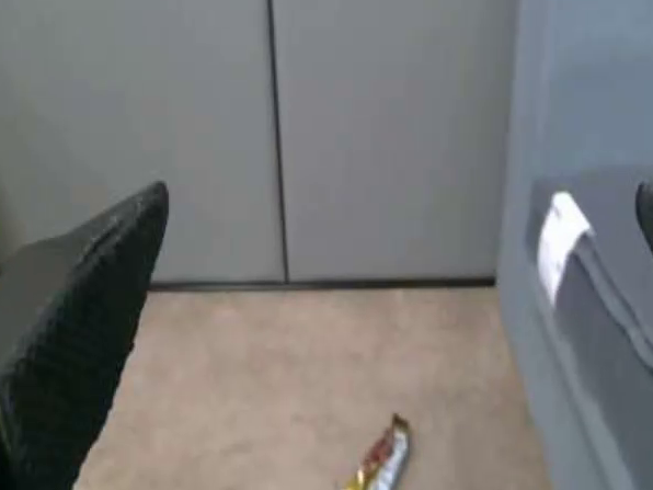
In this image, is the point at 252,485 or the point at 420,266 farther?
the point at 420,266

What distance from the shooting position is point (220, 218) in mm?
1019

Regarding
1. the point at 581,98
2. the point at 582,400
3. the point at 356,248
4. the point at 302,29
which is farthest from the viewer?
the point at 356,248

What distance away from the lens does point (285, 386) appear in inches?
34.71

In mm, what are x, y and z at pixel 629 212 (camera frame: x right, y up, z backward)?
(322, 26, -549)

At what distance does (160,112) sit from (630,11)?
73.4 centimetres

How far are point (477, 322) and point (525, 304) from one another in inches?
8.51

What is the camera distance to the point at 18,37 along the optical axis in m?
0.881

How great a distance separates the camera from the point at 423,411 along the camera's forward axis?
83.2 centimetres

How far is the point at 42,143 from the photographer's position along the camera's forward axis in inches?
37.98

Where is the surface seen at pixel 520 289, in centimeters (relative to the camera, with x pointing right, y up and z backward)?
(29.1, -5.0, -78.9)

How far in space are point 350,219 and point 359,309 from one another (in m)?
0.129

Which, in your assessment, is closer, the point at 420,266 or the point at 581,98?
the point at 581,98

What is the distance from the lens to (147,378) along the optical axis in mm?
907

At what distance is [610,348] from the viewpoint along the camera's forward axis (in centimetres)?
47.3

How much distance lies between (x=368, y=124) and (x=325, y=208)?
15.1 cm

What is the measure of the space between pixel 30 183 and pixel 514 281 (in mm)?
871

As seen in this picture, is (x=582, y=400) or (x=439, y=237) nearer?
(x=582, y=400)

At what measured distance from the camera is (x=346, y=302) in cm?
103.7

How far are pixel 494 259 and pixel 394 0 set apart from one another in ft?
1.404

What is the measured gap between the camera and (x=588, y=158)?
0.697 meters

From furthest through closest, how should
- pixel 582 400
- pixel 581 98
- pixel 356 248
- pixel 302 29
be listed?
1. pixel 356 248
2. pixel 302 29
3. pixel 581 98
4. pixel 582 400

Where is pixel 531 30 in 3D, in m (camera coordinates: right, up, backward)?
(0.289, 0.227, -0.723)
